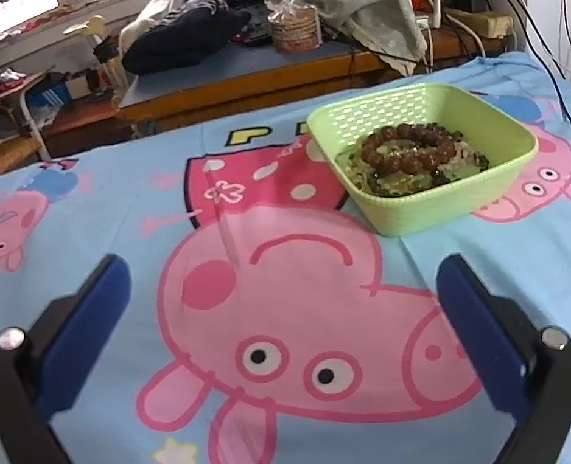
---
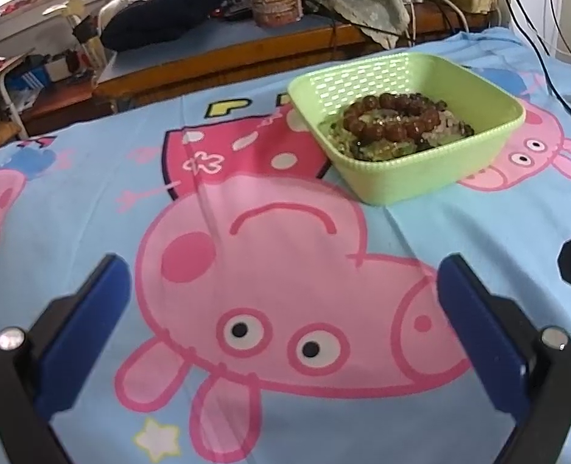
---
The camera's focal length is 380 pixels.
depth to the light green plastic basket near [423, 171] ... 24.3 cm
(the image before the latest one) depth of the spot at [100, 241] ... 33.4 cm
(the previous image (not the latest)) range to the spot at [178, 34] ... 56.4 cm
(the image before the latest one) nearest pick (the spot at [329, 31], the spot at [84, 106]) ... the spot at [329, 31]
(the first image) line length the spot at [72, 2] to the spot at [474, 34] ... 194.1 cm
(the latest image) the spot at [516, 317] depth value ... 7.7 cm
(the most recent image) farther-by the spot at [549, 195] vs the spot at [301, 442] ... 7.7 cm
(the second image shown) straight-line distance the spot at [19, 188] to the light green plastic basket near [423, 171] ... 42.3 cm
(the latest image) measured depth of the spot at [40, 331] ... 7.3 cm
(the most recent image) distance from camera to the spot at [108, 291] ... 9.9 cm
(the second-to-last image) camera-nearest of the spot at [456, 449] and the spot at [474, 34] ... the spot at [456, 449]
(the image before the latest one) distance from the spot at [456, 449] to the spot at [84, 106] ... 195.3 cm
